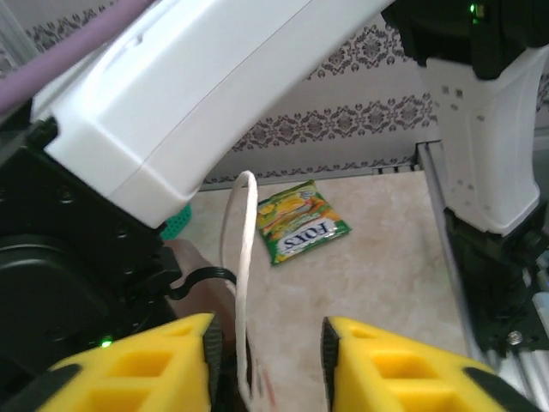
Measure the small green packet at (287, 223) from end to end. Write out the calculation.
True span ≈ 12.6 cm
Edge pixels: (262, 235), (329, 205)
Span in the image = √((329 − 262)² + (235 − 205)²) = 73 px
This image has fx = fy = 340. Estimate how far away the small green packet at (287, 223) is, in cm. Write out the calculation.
Distance from the camera = focal length × true span ÷ span in the image = 340 × 12.6 ÷ 73 = 58.7 cm
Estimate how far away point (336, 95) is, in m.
0.628
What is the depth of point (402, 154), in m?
0.689
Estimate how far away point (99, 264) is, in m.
0.121
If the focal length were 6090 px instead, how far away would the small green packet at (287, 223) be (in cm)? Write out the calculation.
Distance from the camera = focal length × true span ÷ span in the image = 6090 × 12.6 ÷ 73 = 1051.2 cm
